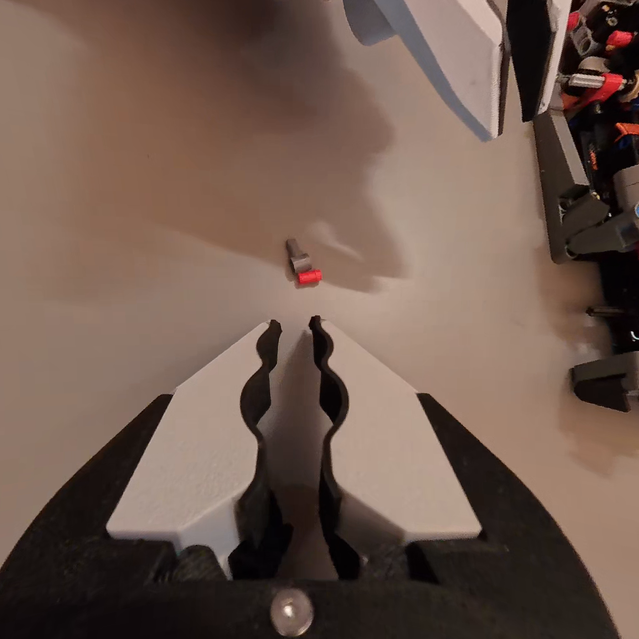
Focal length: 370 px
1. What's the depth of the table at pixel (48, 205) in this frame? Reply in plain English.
The depth is 155 mm.
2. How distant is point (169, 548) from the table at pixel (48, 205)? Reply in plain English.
My estimate is 160 mm.
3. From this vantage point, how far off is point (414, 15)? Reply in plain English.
Close to 110 mm.
